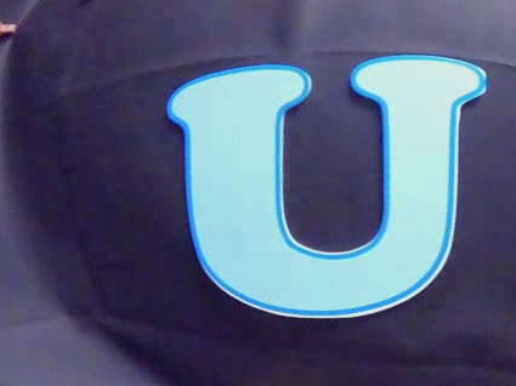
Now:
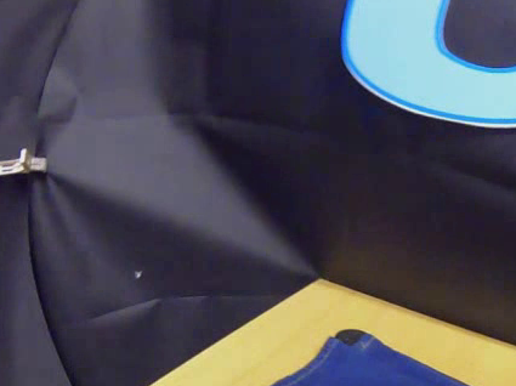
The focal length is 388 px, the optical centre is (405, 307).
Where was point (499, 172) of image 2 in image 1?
[381, 345]
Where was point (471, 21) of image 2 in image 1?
[312, 192]
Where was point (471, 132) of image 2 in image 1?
[344, 323]
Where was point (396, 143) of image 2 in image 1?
[279, 334]
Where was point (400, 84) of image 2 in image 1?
[263, 287]
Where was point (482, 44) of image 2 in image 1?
[328, 222]
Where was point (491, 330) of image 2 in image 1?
out of view
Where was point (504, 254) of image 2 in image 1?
out of view
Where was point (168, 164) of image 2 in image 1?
[87, 365]
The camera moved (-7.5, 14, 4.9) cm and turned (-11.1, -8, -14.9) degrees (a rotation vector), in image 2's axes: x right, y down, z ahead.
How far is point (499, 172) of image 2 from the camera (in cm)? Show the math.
In image 1: (381, 345)
Lens distortion: too large to triangulate
Depth ≈ 42.0 cm
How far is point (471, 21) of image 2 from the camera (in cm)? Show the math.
In image 1: (312, 192)
Lens distortion: too large to triangulate
Depth ≈ 30.7 cm
